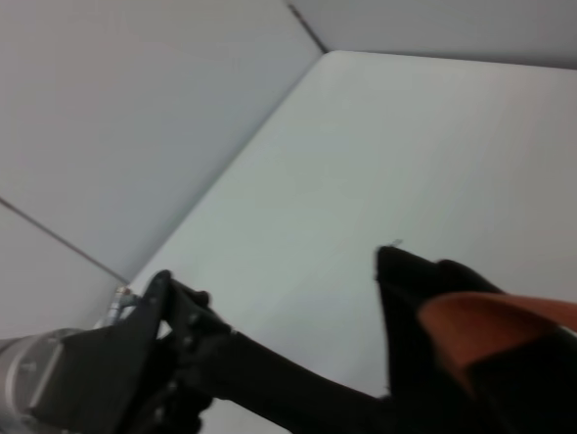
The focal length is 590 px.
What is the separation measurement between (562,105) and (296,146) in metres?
0.30

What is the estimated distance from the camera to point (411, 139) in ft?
1.85

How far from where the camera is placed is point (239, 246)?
0.64 metres

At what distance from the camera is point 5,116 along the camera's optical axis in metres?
0.64

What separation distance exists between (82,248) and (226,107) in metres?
0.26

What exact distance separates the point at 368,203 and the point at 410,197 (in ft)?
0.15

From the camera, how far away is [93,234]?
730mm

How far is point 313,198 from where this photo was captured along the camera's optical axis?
60.7cm

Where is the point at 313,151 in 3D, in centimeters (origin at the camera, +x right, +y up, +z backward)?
(2.8, 7.3, -66.0)

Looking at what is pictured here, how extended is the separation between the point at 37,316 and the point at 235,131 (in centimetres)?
33.8

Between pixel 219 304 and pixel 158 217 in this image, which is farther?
pixel 158 217

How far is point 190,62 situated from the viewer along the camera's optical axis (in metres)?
0.74

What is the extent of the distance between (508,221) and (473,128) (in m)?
0.11

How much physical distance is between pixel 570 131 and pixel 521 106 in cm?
5.9

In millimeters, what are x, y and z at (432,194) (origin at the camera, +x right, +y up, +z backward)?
(123, 19, -504)

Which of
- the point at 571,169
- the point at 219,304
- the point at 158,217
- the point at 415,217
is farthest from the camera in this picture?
the point at 158,217

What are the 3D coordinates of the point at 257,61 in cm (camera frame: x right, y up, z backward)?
(-4.1, 20.9, -79.7)

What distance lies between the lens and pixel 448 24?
57.9cm

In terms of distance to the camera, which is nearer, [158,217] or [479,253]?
[479,253]

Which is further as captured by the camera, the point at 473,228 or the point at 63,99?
the point at 63,99

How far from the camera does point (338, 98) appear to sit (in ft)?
2.28

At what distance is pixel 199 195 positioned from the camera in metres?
0.79

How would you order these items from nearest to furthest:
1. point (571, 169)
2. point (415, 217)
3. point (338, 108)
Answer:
1. point (571, 169)
2. point (415, 217)
3. point (338, 108)
